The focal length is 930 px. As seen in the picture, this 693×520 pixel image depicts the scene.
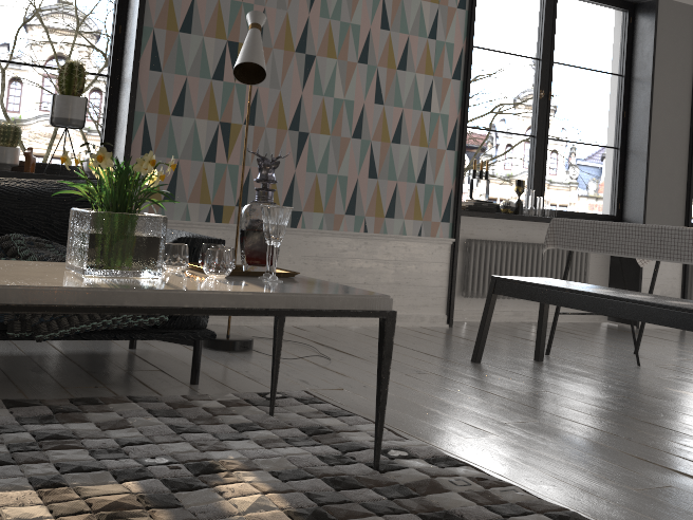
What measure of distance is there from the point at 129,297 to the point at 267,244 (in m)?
0.70

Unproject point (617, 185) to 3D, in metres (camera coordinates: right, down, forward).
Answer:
(2.16, -0.59, 7.40)

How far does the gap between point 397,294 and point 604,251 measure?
1.64 metres

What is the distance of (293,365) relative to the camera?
14.6 feet

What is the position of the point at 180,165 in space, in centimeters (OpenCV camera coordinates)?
(-96, -55, 540)

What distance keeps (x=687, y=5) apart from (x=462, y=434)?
5396 mm

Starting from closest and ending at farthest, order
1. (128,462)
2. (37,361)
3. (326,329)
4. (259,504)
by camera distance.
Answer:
(259,504) → (128,462) → (37,361) → (326,329)

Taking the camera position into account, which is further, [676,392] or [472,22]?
[472,22]

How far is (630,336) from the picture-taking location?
6.70m

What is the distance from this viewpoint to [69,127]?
16.7ft

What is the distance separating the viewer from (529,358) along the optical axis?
5247 millimetres

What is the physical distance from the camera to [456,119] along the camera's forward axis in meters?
6.34

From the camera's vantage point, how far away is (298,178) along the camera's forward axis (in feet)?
19.0

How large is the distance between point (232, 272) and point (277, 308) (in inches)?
18.0

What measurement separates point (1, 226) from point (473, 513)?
238cm

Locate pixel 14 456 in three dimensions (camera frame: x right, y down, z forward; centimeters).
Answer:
(-88, 51, 259)

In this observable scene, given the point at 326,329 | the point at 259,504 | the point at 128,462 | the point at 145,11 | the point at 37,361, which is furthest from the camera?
the point at 326,329

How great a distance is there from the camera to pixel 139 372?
13.0ft

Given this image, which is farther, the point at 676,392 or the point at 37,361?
the point at 676,392

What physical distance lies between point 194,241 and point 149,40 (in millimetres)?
1954

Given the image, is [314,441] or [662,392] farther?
[662,392]

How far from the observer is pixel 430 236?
6.31m

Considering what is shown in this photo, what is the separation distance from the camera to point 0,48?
33.7 metres
